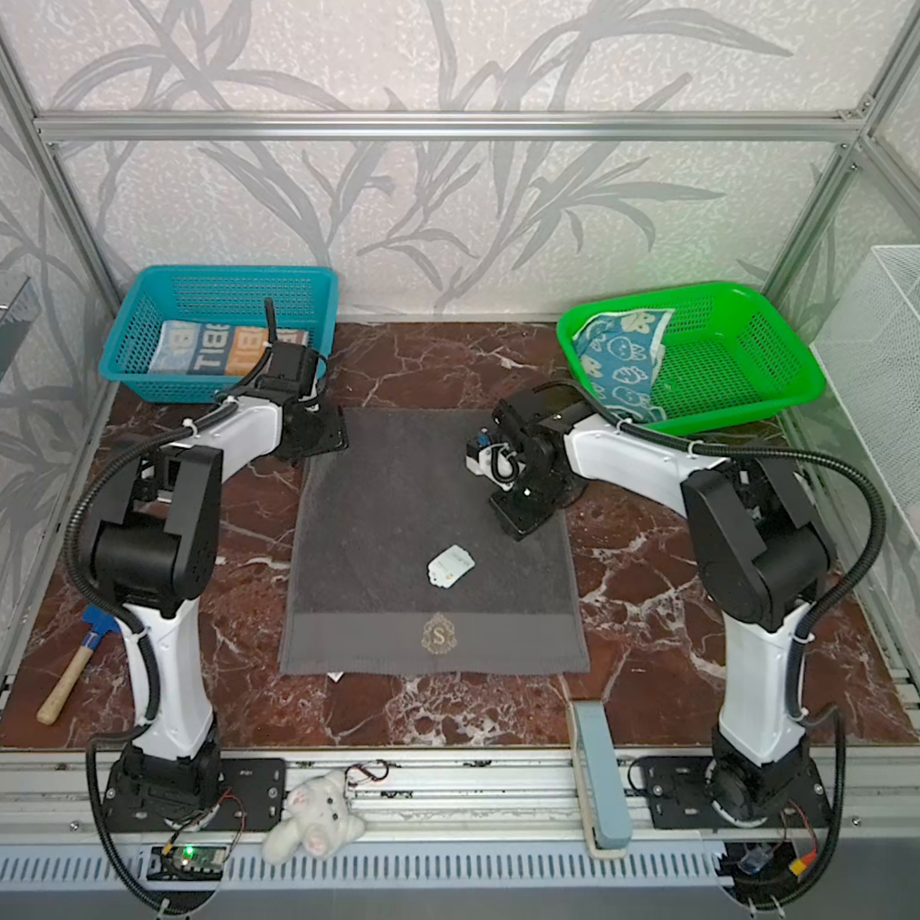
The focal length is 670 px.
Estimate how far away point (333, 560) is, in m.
0.922
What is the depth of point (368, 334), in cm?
122.3
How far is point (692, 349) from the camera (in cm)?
119.2
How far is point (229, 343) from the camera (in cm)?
118.0
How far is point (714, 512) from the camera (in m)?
0.530
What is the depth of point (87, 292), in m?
1.161
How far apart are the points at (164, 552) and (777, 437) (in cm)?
96.9
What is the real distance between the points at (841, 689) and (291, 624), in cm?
69.8
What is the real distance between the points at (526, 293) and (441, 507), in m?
0.467
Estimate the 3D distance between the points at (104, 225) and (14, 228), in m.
0.173
